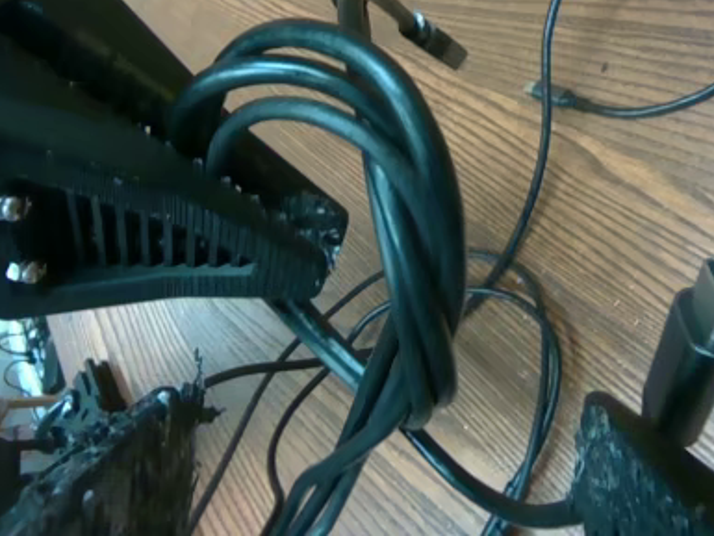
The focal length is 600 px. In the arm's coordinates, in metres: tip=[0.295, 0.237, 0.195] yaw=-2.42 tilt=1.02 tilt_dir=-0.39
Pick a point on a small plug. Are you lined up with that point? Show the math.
Small plug: pixel (701, 342)
Going straight down, the gripper lands at: (684, 459)
Error right in the picture ≈ 0.046 m
Error up in the picture ≈ 0.008 m
Picture right, in the arm's axes = (cos(yaw), sin(yaw)) = (cos(-2.42), sin(-2.42)) = (-0.751, -0.661)
Picture up, in the arm's axes = (-sin(yaw), cos(yaw)) = (0.661, -0.751)
Move = error right * picture right + error up * picture up = 0.046 * (-0.751, -0.661) + 0.008 * (0.661, -0.751) = (-0.029, -0.036) m
Target = tip + move = (0.295, 0.237) + (-0.029, -0.036) = (0.266, 0.201) m
Length of the move = sqrt((-0.029)^2 + (-0.036)^2) = 0.046 m
Lined up (within 0.02 m)? 0.046 >= 0.02, so no
